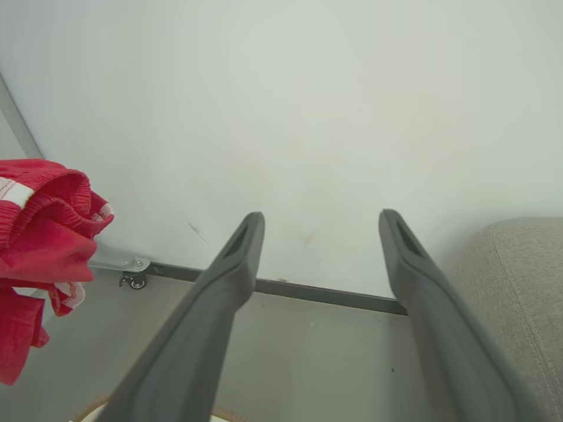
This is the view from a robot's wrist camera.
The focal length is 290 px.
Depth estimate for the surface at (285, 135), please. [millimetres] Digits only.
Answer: 471
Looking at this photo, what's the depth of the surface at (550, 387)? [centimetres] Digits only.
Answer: 20.3
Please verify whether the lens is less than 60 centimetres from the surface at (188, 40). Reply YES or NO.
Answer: YES
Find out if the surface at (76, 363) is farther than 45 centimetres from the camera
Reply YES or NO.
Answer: YES
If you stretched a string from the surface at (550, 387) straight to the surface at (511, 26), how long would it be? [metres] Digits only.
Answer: 0.366
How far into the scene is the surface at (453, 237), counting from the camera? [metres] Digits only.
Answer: 0.480
